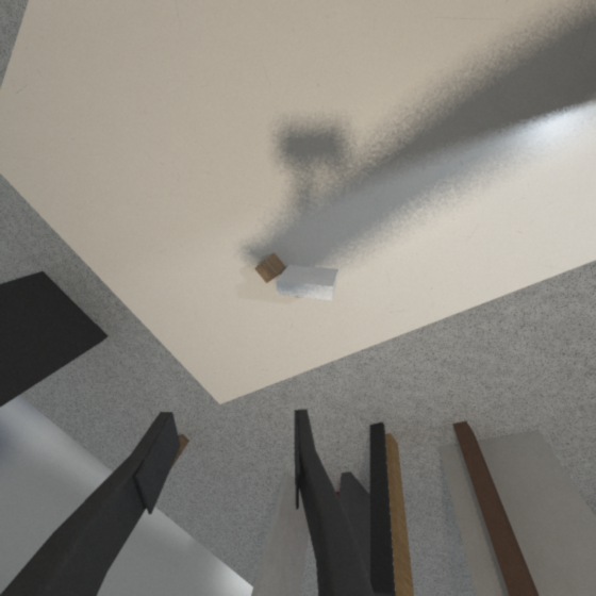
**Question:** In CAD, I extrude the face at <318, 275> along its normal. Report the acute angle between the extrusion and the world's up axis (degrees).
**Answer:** 90°

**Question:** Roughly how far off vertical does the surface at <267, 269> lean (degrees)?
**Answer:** 89°

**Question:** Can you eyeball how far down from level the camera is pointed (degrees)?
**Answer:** 60°

